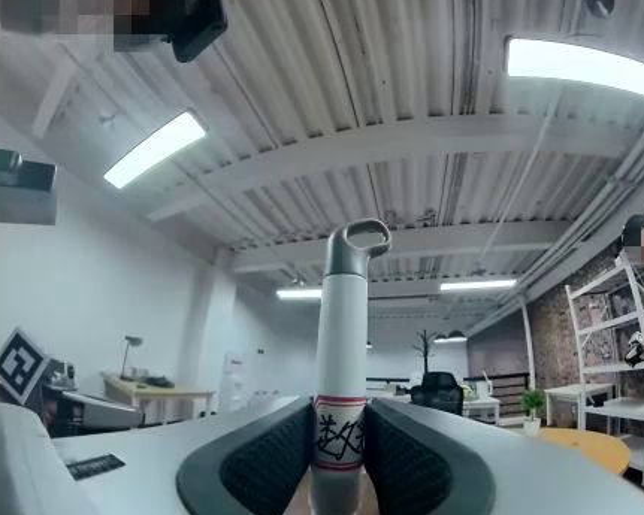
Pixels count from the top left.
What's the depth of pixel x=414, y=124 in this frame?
around 229 centimeters
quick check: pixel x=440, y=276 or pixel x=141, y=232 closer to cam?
pixel x=141, y=232
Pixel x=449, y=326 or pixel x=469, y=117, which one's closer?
pixel x=469, y=117
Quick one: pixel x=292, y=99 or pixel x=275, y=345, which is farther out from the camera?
pixel x=275, y=345
